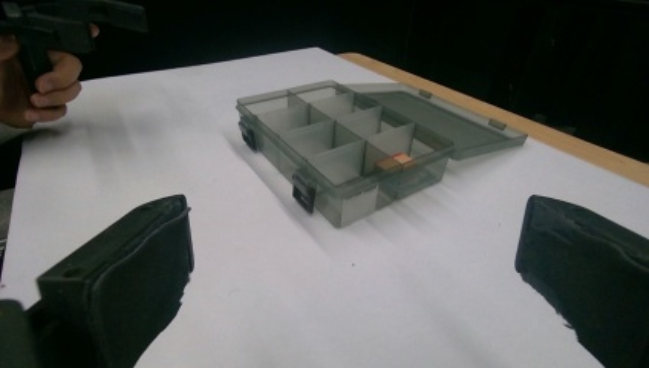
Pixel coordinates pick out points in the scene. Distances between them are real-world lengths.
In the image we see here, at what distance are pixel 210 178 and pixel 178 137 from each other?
10.0 centimetres

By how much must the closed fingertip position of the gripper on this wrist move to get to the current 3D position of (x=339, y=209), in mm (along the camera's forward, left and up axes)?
(139, -3, -13)

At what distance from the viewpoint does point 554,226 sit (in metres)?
0.07

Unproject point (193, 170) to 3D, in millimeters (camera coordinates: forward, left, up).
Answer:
(325, 127, 13)

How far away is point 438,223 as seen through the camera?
0.903 feet

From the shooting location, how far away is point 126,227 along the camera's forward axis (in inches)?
2.73

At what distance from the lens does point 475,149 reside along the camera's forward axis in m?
0.34

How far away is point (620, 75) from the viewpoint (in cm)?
148.2

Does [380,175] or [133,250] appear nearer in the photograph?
[133,250]

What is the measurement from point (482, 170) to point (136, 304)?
1.126 ft

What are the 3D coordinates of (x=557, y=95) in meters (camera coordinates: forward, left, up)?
(1.715, -1.216, 0.456)

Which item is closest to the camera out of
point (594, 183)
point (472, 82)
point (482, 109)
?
point (594, 183)

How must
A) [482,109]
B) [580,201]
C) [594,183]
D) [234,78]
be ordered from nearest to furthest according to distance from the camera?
[580,201] < [594,183] < [482,109] < [234,78]

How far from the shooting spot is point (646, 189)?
325 mm

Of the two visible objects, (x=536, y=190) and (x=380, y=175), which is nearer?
(x=380, y=175)

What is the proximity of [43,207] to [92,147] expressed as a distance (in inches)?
3.88

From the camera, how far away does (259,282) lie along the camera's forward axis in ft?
0.73

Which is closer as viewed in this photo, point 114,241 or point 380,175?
point 114,241

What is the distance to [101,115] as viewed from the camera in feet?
1.38

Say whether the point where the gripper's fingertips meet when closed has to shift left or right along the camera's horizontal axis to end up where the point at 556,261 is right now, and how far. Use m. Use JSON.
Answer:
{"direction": "right", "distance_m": 0.043}

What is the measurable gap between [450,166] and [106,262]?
13.18 inches

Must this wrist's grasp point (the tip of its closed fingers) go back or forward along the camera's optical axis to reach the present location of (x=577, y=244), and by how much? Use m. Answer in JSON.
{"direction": "back", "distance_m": 0.043}

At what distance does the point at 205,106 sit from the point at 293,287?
32.1 centimetres

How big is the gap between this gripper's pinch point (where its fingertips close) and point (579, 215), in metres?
0.06

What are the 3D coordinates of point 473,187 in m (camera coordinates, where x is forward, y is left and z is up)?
(0.316, -0.143, -0.004)

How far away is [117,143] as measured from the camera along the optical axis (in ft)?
1.20

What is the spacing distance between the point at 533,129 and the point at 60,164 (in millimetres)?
568
